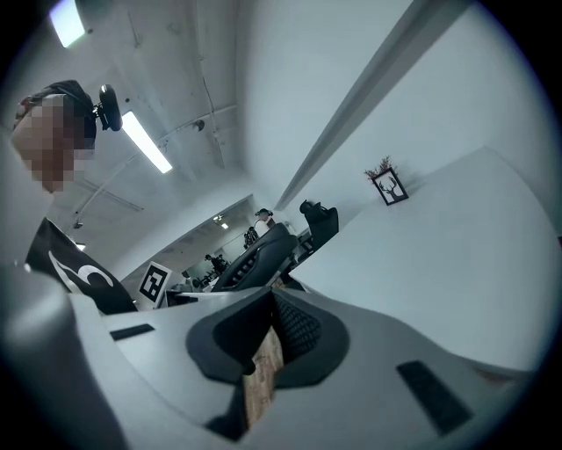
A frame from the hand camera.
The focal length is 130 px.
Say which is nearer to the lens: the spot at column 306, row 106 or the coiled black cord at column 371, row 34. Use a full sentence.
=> I don't see any coiled black cord in this image.
Give the pixel coordinates of an office chair.
=> column 255, row 250
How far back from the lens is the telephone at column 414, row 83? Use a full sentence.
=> I can't find the telephone in this picture.
